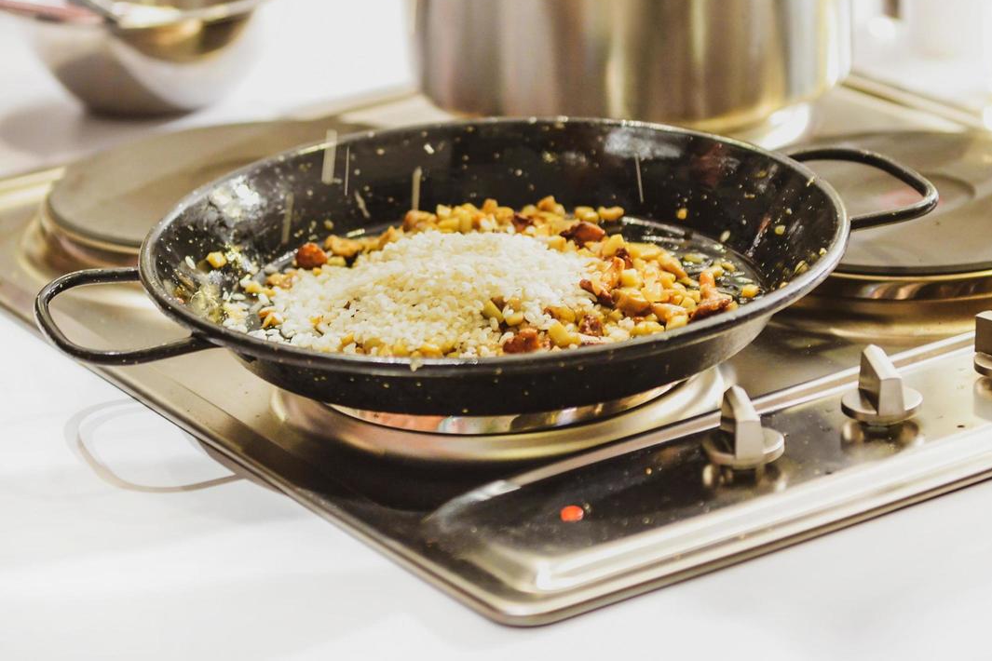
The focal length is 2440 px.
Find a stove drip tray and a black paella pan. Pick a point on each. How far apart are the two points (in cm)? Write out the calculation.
Stove drip tray: pixel (497, 430), depth ≈ 106.8 cm
Black paella pan: pixel (496, 169), depth ≈ 126.2 cm
Offset in the image plane ≈ 11.7 cm
Depth offset = 126.2 - 106.8 = 19.4 cm
Distance = sqrt(offset in the image plane^2 + depth offset^2) = sqrt(11.7^2 + 19.4^2) = 22.7 cm
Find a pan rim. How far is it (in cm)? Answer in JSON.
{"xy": [493, 361], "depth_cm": 99.7}
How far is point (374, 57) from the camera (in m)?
1.645
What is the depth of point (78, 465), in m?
1.085
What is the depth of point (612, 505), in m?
1.020
